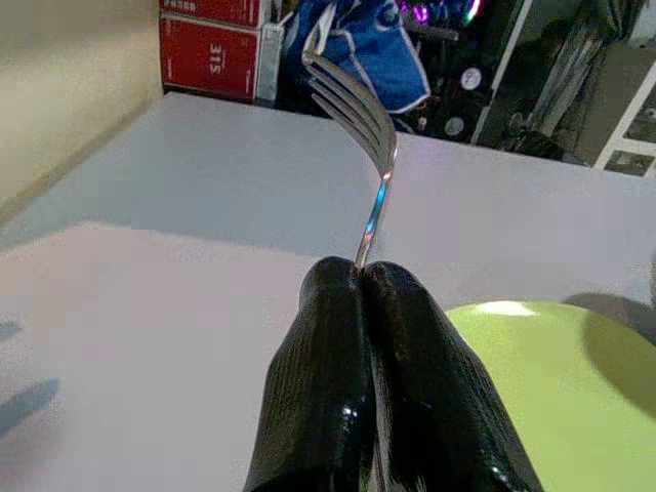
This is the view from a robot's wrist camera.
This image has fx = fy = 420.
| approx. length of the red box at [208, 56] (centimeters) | 14.8 |
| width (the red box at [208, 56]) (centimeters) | 10.1 |
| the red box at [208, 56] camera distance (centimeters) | 65.2 |
